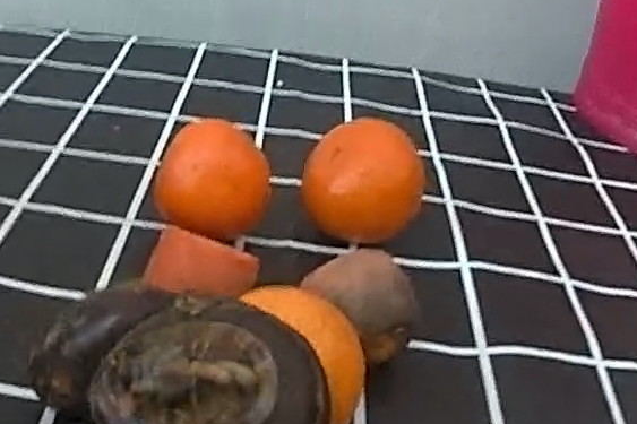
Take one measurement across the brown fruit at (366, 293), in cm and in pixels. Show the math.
Real size ≈ 2.9 cm
Endpoints: (334, 259), (406, 337)
Size in pixels = sqrt((406 - 334)^2 + (337 - 259)^2) = 106 px
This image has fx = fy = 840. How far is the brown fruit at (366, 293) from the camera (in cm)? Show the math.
Depth = focal length * real size / size in pixels = 840 * 2.9 / 106 = 23.0 cm
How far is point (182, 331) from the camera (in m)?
0.14
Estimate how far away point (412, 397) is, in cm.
22.4
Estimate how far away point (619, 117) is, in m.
0.40
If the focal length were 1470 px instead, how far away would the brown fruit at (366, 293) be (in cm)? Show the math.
Depth = focal length * real size / size in pixels = 1470 * 2.9 / 106 = 40.2 cm
